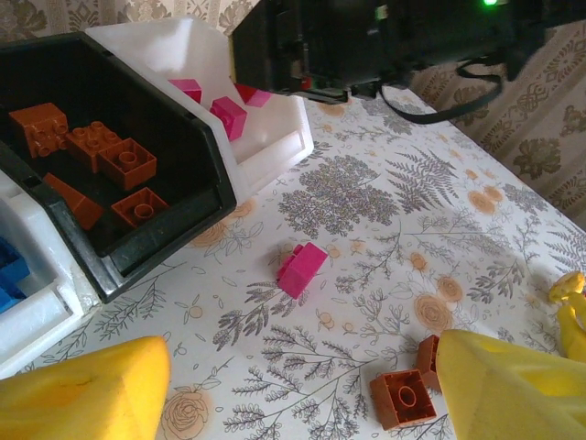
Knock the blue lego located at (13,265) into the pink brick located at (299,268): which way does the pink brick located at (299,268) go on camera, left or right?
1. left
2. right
2.

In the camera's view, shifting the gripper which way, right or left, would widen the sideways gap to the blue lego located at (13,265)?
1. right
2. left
1.

